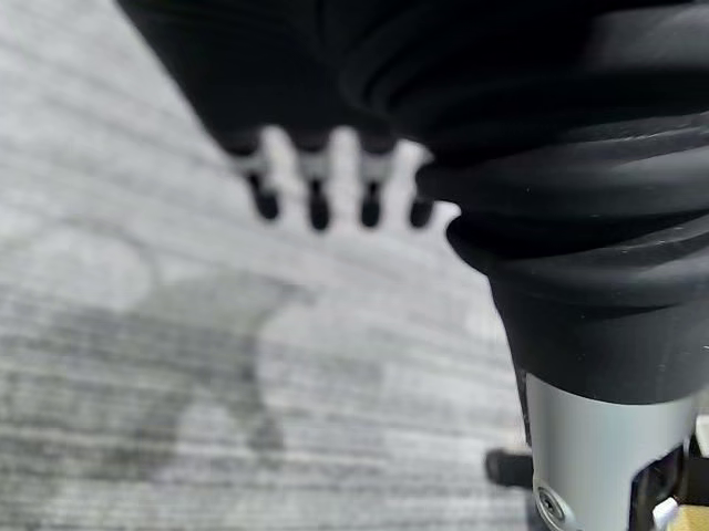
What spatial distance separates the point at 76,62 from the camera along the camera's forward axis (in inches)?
13.13

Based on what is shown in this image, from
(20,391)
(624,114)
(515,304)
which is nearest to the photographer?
(624,114)

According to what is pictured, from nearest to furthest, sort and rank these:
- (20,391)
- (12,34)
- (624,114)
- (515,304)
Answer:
(624,114), (515,304), (20,391), (12,34)

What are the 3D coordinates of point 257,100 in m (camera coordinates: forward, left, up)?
(0.092, 0.028, 0.049)

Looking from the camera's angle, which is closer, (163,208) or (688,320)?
(688,320)

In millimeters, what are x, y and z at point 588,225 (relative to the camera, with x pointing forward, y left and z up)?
(64, -42, 11)

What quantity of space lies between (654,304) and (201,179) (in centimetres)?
37.9

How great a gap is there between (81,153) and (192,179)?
88mm

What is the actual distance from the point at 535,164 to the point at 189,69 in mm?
79

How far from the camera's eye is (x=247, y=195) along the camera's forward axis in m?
0.38

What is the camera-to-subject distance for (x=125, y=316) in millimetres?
268

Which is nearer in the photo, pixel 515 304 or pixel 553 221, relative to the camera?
pixel 553 221

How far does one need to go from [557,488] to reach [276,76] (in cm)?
14.6

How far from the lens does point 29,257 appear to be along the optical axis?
25.1 cm

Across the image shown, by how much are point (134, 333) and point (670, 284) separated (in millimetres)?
310

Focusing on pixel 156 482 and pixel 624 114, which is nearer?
pixel 624 114

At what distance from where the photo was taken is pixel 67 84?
12.59 inches

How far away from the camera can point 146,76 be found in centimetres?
37.0

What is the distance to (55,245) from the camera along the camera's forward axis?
0.865 feet

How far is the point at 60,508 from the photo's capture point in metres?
0.21

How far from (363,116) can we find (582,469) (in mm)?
123

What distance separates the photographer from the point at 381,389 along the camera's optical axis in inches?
14.15

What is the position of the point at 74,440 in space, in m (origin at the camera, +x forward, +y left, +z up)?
(0.223, 0.185, -0.101)
